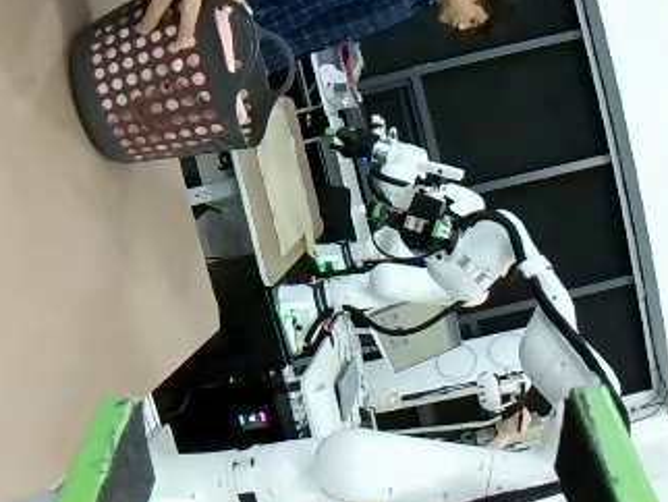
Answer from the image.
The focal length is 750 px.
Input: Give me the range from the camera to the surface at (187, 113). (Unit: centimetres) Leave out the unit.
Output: 87.9
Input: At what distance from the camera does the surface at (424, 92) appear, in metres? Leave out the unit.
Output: 4.884
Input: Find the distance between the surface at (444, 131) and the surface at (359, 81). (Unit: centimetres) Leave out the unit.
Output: 65.6
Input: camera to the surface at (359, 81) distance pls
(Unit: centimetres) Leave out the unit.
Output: 489.3
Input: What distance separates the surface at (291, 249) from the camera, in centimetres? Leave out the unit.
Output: 243.0
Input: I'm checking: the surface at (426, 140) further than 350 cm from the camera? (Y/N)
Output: Y
